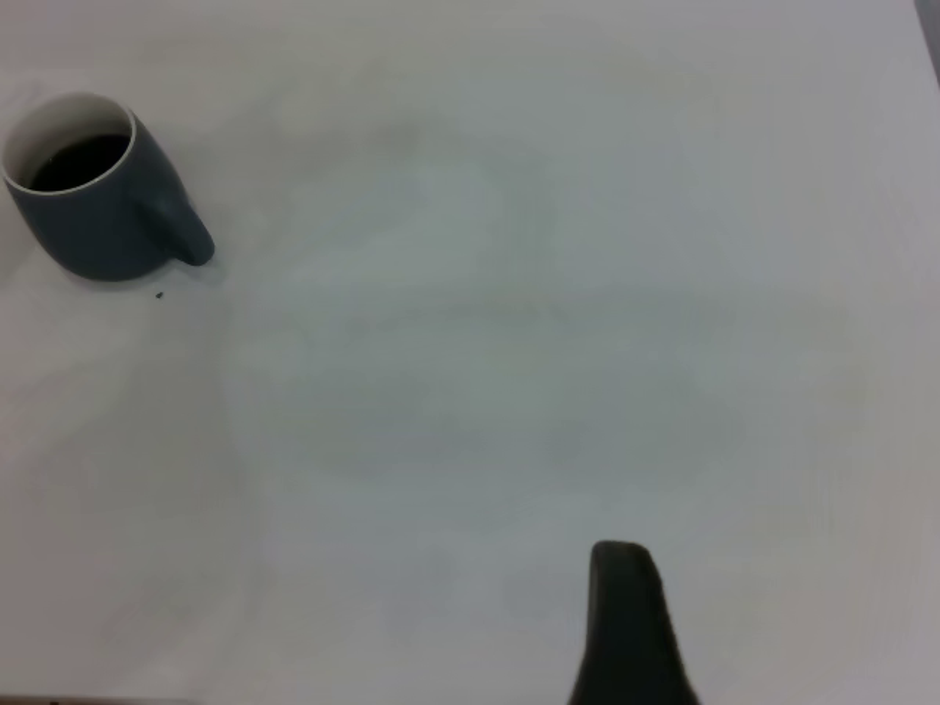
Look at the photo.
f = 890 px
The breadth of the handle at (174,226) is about 3 cm.
